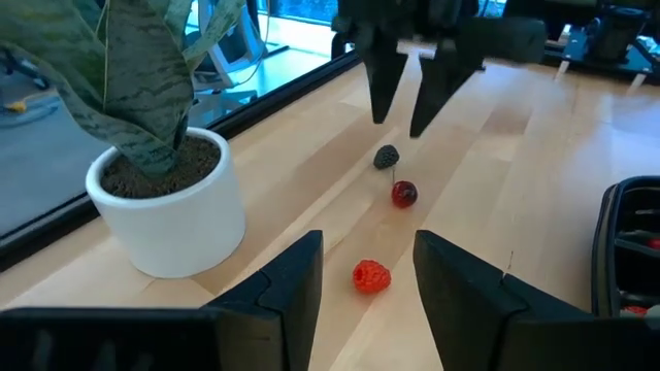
(1) In a nearest-first ordering of the dark berry and the red raspberry by distance from the camera, would placing the red raspberry second be wrong or correct?
Solution: wrong
(2) If I tell someone to run a cable straight from the camera to one object, which needs more cable, the dark berry or the red raspberry?
Solution: the dark berry
